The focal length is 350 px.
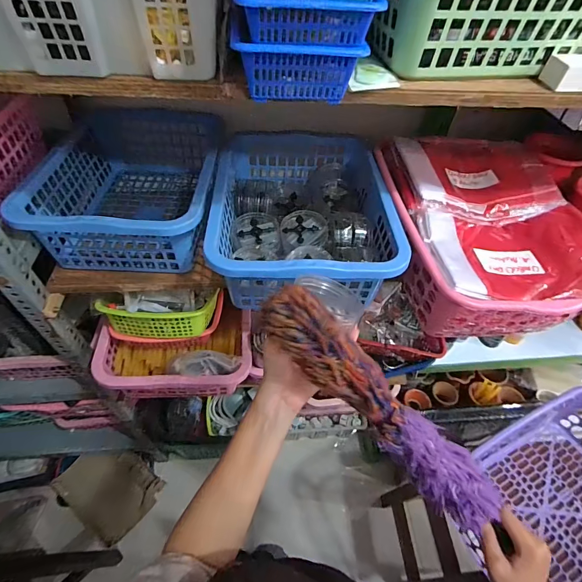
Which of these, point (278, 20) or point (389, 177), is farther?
point (389, 177)

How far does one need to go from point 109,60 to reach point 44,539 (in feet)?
5.44

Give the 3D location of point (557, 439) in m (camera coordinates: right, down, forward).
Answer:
(0.641, 0.358, 0.849)

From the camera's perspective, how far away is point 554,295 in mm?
526

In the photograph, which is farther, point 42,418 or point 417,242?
point 42,418

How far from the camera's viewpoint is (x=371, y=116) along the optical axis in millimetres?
902

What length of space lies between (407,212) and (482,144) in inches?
12.32

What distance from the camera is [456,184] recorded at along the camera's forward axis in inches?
26.92

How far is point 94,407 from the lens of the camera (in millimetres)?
1017

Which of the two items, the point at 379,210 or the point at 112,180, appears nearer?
the point at 379,210

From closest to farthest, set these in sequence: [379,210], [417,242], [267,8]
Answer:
[267,8] < [417,242] < [379,210]

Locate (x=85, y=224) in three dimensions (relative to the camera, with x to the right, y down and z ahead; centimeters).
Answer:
(-32.1, -10.3, 55.1)

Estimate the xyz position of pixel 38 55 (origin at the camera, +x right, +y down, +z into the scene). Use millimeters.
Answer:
(-256, -239, 358)

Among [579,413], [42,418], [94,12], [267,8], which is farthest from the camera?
[42,418]

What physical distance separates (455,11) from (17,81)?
47.6 cm

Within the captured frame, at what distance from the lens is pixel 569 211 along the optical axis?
2.028 ft

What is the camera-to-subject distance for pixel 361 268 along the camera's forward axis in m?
0.52

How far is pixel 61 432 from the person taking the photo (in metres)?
1.28

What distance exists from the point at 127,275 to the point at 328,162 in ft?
1.64

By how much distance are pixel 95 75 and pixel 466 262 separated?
0.55m

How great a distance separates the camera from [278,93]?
0.37 meters

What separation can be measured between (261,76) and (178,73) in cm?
10.0

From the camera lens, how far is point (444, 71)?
16.64 inches
